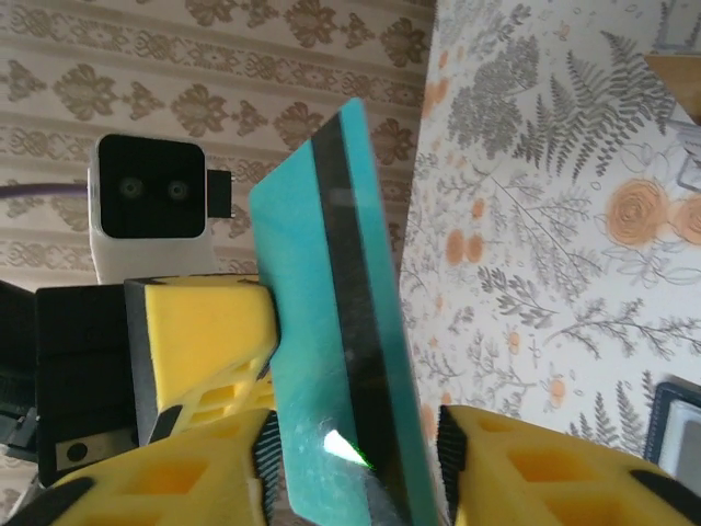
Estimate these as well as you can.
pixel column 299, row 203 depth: 0.095 meters
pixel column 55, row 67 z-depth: 0.518 meters
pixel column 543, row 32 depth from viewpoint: 0.343 meters
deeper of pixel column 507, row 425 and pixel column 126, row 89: pixel column 126, row 89
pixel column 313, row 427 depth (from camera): 0.096 meters
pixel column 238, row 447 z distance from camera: 0.072 meters
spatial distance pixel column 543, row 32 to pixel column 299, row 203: 0.345 meters
